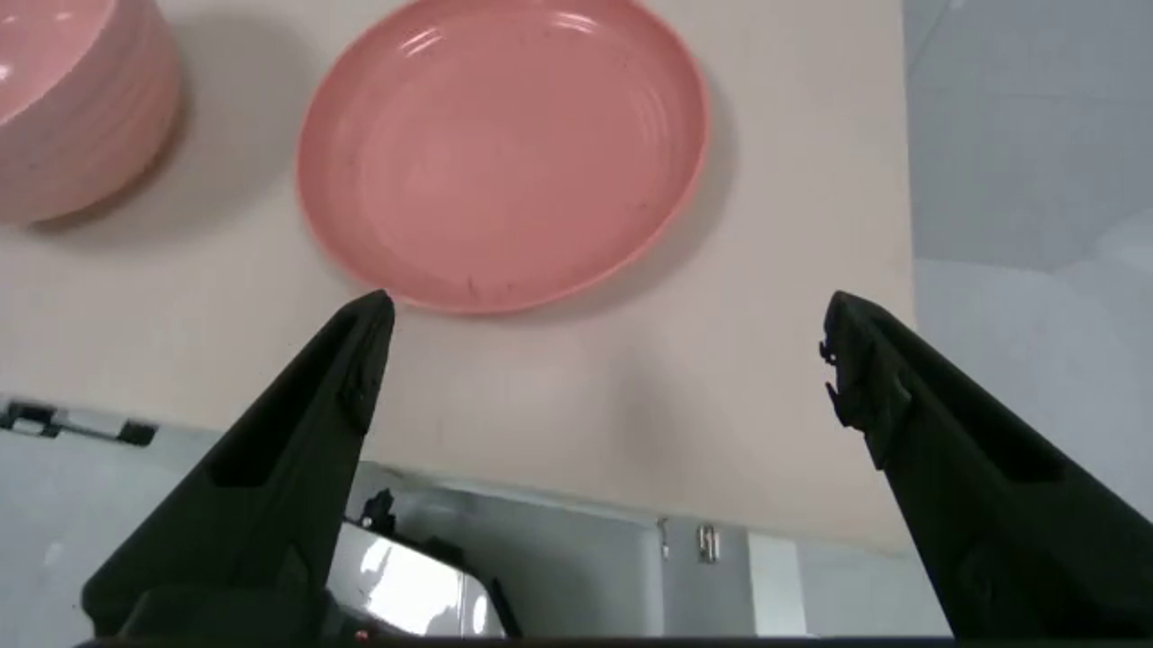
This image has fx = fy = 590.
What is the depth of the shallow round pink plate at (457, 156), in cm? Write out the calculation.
Real span: about 16.7 cm
Endpoints: (299, 156), (703, 156)
Span in pixels = 703 - 299 = 404 px
Depth = focal length * real span / span in pixels = 590 * 16.7 / 404 = 24.4 cm
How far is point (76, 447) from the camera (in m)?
1.084
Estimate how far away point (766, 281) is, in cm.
21.4
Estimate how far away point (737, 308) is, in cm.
21.1
